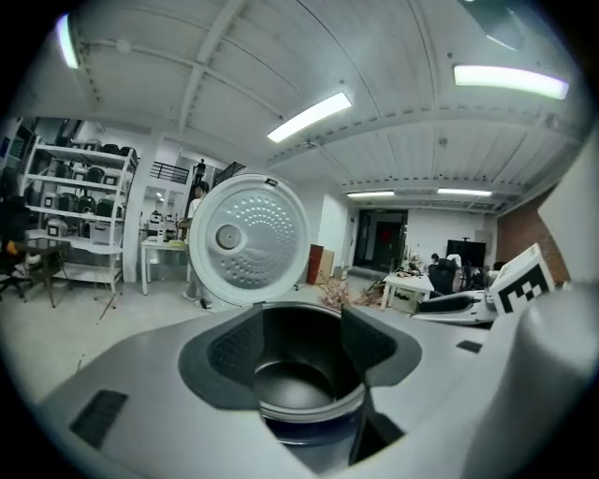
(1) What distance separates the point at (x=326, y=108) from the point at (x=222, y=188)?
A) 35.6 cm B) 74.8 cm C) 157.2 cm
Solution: C
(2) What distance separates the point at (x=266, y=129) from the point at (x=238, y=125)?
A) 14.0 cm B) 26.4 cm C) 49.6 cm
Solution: C
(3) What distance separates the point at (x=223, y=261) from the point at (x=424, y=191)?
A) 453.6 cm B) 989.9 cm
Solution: A
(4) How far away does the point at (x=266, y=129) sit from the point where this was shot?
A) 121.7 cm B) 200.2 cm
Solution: B
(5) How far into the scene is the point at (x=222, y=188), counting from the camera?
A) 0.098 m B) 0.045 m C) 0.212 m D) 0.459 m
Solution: C
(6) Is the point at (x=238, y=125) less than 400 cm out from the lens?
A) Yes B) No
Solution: A
